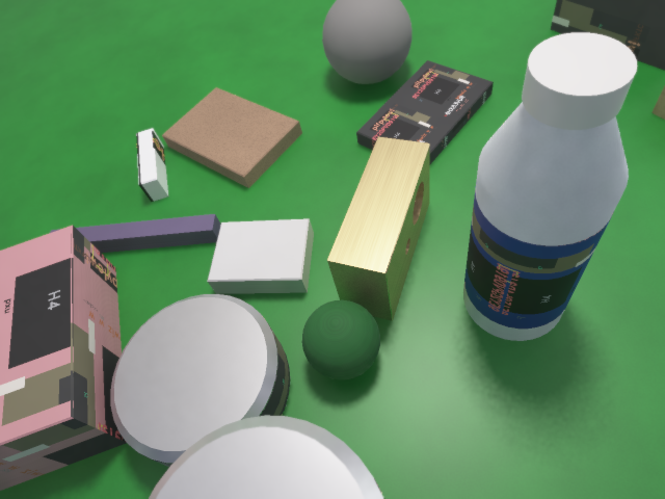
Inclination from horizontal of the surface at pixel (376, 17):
38°
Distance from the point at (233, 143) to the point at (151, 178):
2.4 inches
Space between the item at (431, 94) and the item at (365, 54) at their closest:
0.4 inches
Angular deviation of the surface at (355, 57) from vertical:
10°
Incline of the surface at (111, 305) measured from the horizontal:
90°
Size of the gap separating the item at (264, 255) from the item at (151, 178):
2.6 inches
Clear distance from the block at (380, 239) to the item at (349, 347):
0.2 inches
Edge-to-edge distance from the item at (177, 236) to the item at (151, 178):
1.1 inches
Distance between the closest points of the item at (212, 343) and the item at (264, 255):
0.6 inches
